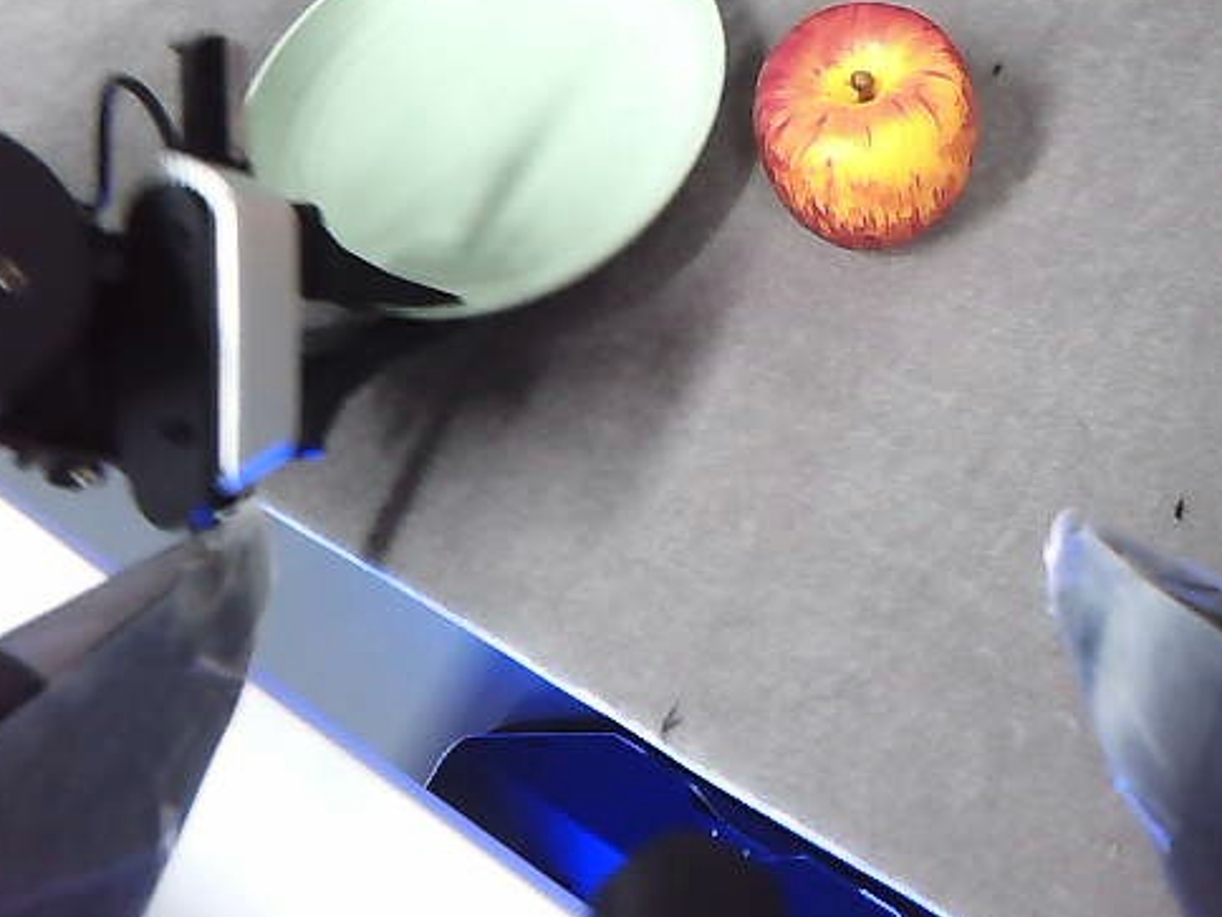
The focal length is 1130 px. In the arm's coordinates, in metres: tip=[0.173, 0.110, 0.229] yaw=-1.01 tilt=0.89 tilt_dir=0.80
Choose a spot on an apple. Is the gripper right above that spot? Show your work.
Apple: pixel (864, 119)
Spot straight below the gripper: (877, 771)
Gap right in the image: about 0.018 m
Gap up in the image: about 0.174 m
Image right, in the arm's axes = (cos(yaw), sin(yaw)) = (cos(-1.01), sin(-1.01)) = (0.532, -0.847)
Image up, in the arm's axes = (-sin(yaw), cos(yaw)) = (0.847, 0.532)
Move = gap right * image right + gap up * image up = 0.018 * (0.532, -0.847) + 0.174 * (0.847, 0.532) = (0.157, 0.077) m
New position = tip + move = (0.173, 0.110) + (0.157, 0.077) = (0.330, 0.187) m
Length of the move = sqrt(0.157^2 + 0.077^2) = 0.175 m
Lined up (within 0.02 m)? 0.175 >= 0.02, so no
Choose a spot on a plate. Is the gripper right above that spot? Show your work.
Plate: pixel (506, 89)
Spot straight below the gripper: (877, 771)
Gap right in the image: about -0.130 m
Gap up in the image: about 0.266 m
Image right, in the arm's axes = (cos(yaw), sin(yaw)) = (cos(-1.01), sin(-1.01)) = (0.532, -0.847)
Image up, in the arm's axes = (-sin(yaw), cos(yaw)) = (0.847, 0.532)
Move = gap right * image right + gap up * image up = -0.130 * (0.532, -0.847) + 0.266 * (0.847, 0.532) = (0.156, 0.252) m
New position = tip + move = (0.173, 0.110) + (0.156, 0.252) = (0.329, 0.362) m
Length of the move = sqrt(0.156^2 + 0.252^2) = 0.296 m
Lined up (within 0.02 m)? 0.296 >= 0.02, so no
